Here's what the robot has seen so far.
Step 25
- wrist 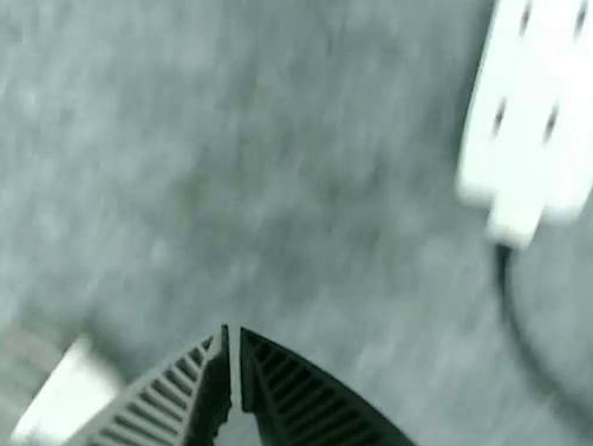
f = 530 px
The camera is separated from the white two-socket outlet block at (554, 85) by 12.4cm.
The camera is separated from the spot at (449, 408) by 15.6cm.
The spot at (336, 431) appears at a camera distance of 8.7cm.
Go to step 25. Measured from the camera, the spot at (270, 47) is 13.9cm away.
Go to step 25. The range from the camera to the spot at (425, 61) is 14.5cm.
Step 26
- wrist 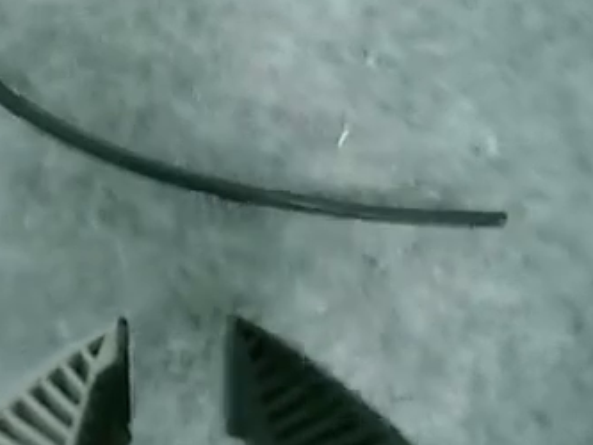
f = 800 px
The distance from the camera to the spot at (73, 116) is 15.8cm.
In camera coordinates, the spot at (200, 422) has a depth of 15.6cm.
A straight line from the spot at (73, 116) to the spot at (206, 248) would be 3.8cm long.
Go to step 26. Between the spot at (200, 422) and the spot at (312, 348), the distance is 2.7cm.
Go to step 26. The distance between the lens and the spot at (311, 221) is 16.6cm.
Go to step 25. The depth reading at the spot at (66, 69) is 13.2cm.
